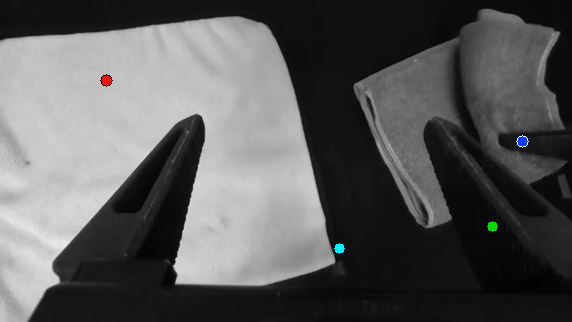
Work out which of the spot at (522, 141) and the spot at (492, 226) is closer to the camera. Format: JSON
{"answer": "spot at (492, 226)"}
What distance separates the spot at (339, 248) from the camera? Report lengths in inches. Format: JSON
{"answer_in": 11.3}
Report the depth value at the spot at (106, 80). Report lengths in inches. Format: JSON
{"answer_in": 10.4}
